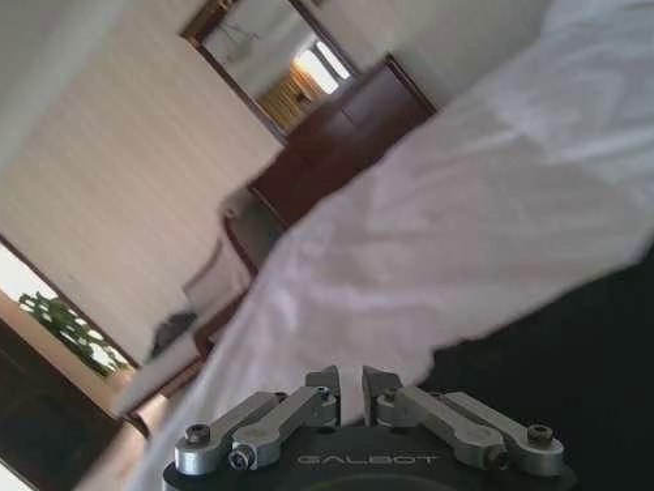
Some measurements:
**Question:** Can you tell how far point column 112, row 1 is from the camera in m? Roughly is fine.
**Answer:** approx. 3.4 m

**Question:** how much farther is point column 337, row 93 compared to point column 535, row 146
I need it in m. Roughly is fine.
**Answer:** approx. 2.7 m

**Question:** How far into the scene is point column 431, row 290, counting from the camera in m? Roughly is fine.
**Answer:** approx. 0.5 m

